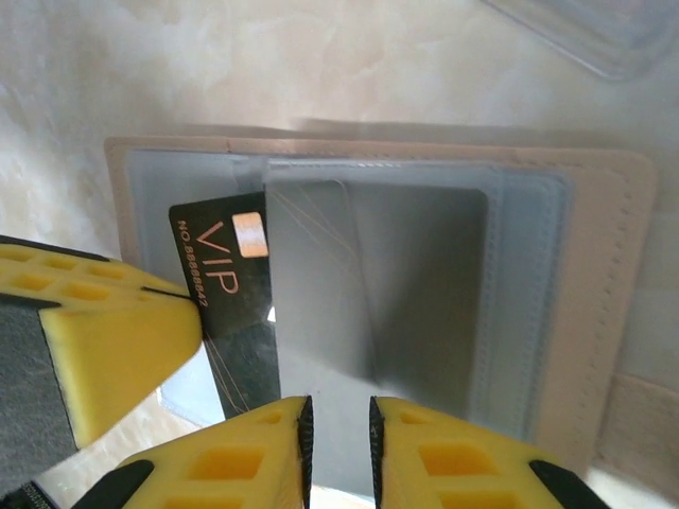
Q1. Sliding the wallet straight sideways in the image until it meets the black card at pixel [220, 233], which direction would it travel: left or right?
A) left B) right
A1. A

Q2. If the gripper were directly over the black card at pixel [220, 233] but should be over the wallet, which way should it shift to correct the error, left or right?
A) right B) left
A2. A

